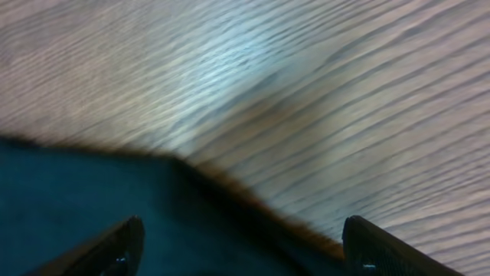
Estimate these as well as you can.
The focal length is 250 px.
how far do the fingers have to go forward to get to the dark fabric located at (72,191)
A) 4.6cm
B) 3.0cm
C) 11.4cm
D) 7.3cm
D)
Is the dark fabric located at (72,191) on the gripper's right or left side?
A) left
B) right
A)
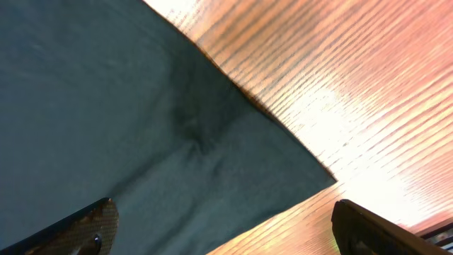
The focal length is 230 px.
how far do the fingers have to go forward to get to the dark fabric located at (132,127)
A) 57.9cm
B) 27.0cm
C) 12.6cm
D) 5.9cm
C)
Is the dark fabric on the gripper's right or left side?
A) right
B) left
B)
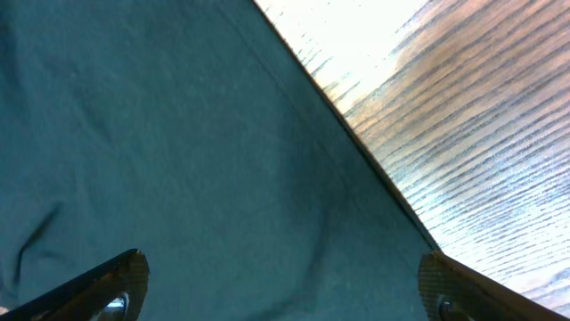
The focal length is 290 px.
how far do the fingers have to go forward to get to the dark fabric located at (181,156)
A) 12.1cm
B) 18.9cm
A)
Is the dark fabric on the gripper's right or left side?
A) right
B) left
B)
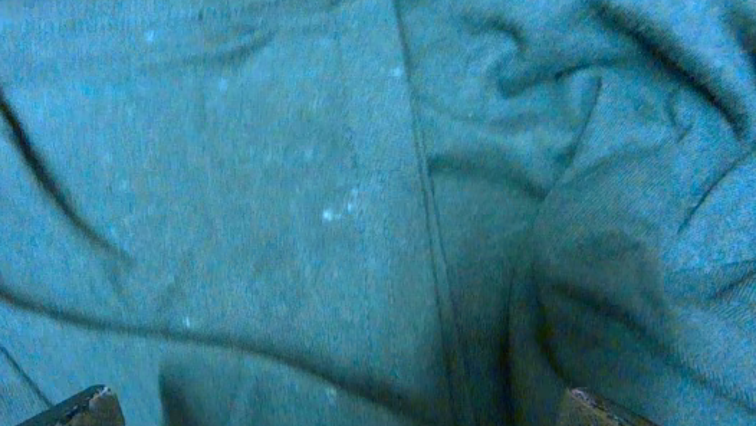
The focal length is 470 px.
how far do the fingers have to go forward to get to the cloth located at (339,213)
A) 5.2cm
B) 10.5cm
A)
